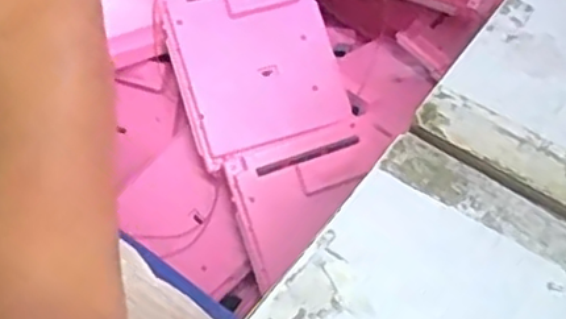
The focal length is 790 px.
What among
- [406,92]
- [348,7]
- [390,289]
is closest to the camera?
[390,289]

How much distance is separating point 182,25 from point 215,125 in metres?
0.087

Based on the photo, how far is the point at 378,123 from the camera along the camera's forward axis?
0.681 meters

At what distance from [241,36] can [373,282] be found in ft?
1.207

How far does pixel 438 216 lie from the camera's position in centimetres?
35.7

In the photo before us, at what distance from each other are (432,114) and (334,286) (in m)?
0.100

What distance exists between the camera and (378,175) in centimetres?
36.7

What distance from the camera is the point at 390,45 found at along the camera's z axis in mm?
781

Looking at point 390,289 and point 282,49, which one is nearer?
point 390,289

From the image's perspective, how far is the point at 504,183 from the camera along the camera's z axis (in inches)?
14.34

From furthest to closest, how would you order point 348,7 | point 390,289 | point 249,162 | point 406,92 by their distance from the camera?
point 348,7 → point 406,92 → point 249,162 → point 390,289

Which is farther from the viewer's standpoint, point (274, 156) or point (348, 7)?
point (348, 7)

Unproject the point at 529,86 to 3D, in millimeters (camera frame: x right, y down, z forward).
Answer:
(122, -36, 390)

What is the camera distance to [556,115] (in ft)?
1.244

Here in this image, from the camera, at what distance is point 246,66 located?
2.160 feet

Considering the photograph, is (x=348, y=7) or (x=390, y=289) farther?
(x=348, y=7)

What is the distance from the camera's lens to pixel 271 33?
664 mm

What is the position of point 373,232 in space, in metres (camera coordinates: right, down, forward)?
(0.039, 0.032, 0.349)

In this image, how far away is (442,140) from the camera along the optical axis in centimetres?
37.2

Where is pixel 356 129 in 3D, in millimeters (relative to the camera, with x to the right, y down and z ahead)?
(59, -24, 641)

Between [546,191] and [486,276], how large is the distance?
5.1cm

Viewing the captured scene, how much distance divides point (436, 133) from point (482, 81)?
0.137 ft

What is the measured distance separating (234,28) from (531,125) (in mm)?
338
